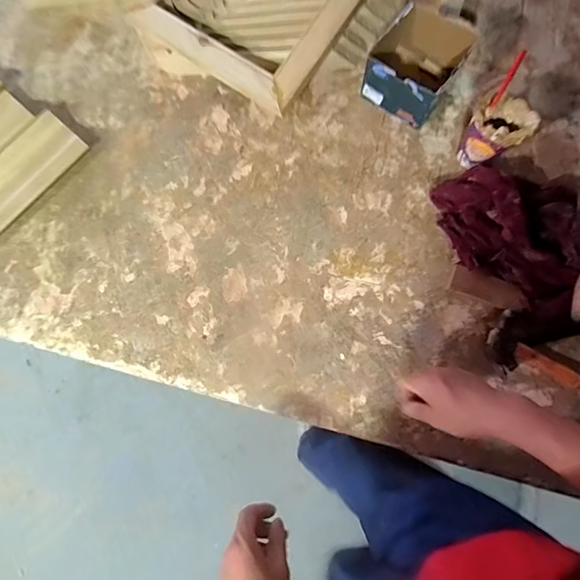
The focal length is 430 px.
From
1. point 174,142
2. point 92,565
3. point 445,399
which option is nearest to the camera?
point 445,399

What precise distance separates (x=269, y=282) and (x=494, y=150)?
0.420 m

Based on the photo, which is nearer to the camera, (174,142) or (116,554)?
(174,142)

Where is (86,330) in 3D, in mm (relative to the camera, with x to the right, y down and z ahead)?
(-350, 68, 732)

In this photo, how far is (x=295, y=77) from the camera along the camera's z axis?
69.7cm

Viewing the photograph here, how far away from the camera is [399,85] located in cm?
68.6

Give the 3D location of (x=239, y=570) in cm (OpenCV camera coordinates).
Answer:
(-5.6, 30.4, 49.1)

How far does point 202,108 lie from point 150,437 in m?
1.101

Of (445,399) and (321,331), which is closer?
(445,399)

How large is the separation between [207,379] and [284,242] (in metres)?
0.266

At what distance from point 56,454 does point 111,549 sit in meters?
0.339

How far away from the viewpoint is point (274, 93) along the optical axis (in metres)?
0.699

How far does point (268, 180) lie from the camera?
0.767m

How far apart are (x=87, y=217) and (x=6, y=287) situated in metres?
0.182

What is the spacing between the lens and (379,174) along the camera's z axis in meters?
0.767

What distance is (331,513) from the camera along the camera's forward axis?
1.399m

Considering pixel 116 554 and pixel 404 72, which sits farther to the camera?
pixel 116 554

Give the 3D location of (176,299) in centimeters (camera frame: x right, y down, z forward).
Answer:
(-19.8, 1.4, 74.0)

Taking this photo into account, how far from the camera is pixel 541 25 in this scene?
796 mm

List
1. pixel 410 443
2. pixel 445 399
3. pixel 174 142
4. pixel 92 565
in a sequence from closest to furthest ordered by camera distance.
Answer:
pixel 445 399, pixel 410 443, pixel 174 142, pixel 92 565

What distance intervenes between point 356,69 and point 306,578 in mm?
1405

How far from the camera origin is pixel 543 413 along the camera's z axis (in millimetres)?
477

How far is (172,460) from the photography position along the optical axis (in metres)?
1.445
